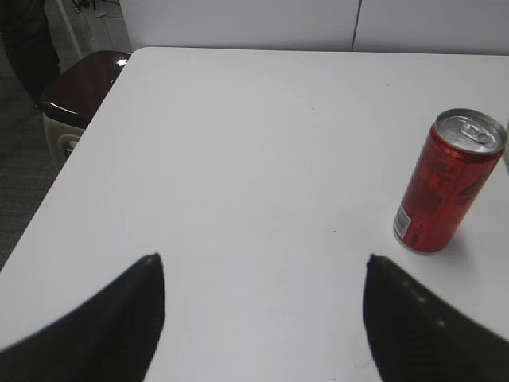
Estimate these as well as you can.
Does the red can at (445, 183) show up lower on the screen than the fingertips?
no

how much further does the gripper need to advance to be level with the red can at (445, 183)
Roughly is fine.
21 centimeters

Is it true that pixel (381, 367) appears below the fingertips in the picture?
yes

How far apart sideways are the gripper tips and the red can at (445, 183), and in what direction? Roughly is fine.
right by 16 centimeters

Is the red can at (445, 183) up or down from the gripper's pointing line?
down

